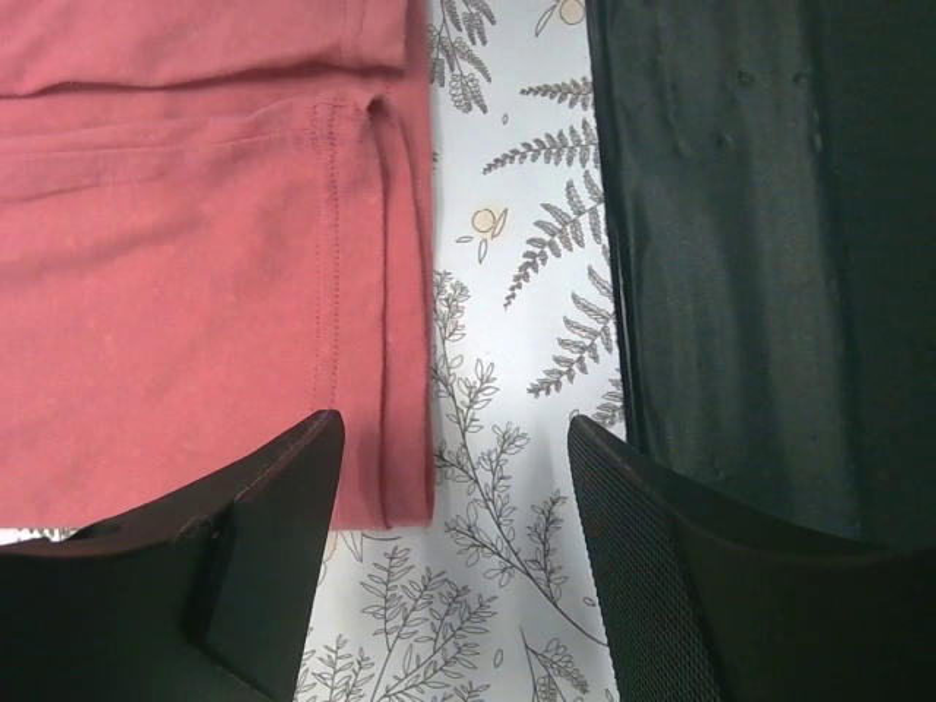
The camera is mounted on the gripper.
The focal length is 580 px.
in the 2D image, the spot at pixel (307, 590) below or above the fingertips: below
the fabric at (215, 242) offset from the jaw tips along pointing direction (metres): 0.065
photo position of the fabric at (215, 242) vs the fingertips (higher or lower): higher
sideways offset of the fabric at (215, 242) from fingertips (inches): 3.0 left
